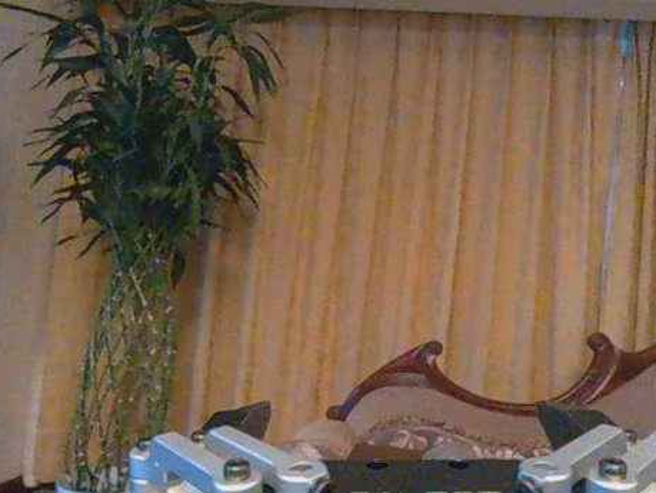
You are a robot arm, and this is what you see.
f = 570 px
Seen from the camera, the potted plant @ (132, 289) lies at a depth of 1.92 m.
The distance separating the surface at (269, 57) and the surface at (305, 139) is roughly 0.42 m.
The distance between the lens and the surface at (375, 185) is 2.51 m.
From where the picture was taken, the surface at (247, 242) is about 2.58 m away.
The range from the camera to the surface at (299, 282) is 2.53 m.
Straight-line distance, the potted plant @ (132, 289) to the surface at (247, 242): 0.74 m.
